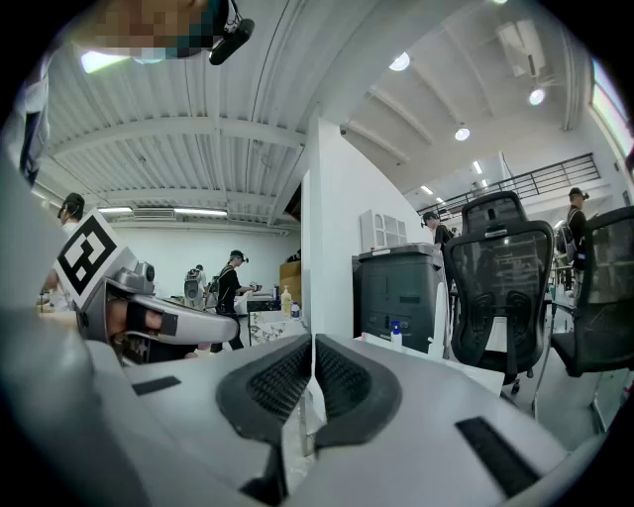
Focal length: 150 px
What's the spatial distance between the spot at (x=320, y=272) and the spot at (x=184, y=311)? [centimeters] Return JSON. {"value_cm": 87.9}
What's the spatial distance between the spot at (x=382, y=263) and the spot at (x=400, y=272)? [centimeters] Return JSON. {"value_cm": 13.8}
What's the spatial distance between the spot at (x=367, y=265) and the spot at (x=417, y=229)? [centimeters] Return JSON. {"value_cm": 290.4}
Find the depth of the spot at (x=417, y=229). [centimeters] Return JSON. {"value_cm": 307.8}
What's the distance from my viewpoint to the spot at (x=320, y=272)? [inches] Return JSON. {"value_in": 38.2}
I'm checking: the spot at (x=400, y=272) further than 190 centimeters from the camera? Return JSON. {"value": false}
